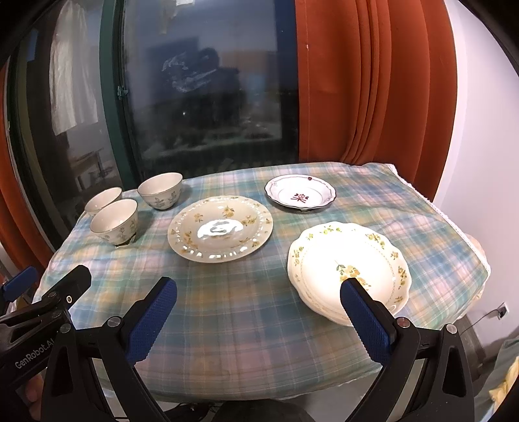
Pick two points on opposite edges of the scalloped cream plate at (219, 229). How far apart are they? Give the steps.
Physical size ≈ 20.3 cm
Opposite edges: (167, 235), (273, 222)
Apparent size = √((273 − 167)² + (235 − 222)²) = 107 px
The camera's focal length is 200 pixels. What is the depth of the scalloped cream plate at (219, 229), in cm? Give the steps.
Distance from the camera = focal length × physical size / apparent size = 200 × 20.3 / 107 = 37.9 cm
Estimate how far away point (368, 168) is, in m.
0.66
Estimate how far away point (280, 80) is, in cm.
62.8
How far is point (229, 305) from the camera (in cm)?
27.4
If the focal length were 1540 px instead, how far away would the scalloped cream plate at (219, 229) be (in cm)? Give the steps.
Distance from the camera = focal length × physical size / apparent size = 1540 × 20.3 / 107 = 292.2 cm
